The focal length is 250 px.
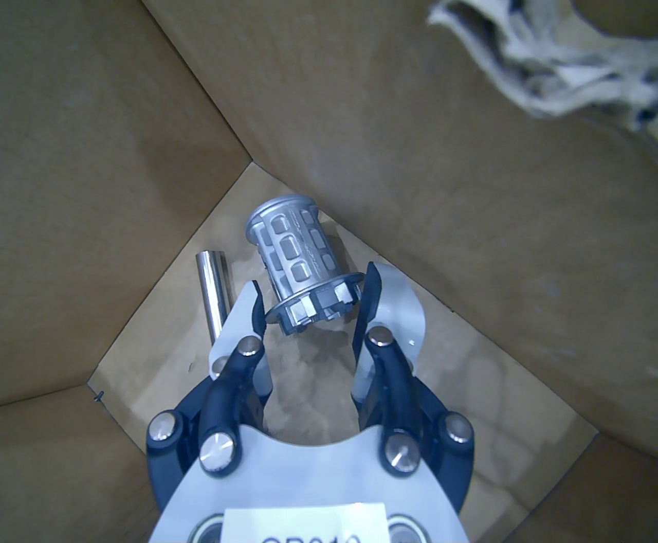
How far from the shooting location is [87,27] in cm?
7.5

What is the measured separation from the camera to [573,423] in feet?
0.472

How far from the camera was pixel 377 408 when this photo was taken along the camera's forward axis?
7.2cm

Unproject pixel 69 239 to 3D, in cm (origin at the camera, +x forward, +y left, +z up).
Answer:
(11.8, 12.7, 1.5)

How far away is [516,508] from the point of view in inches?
5.54

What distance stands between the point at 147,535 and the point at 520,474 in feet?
0.757

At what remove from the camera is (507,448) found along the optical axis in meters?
0.146

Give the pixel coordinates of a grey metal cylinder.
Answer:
(295, 252)

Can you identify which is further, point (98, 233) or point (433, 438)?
point (98, 233)

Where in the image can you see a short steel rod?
(213, 283)

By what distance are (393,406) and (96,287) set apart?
0.178 m

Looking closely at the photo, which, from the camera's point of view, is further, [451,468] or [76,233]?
[76,233]

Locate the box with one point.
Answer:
(411, 154)

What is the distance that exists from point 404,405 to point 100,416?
224 mm

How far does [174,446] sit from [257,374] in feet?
0.096

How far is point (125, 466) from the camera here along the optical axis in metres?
0.158

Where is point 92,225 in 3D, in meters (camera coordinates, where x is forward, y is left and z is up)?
(0.124, 0.119, 0.023)

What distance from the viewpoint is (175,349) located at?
0.578 feet

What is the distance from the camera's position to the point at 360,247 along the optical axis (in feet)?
0.553

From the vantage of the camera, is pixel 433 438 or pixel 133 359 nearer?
pixel 433 438
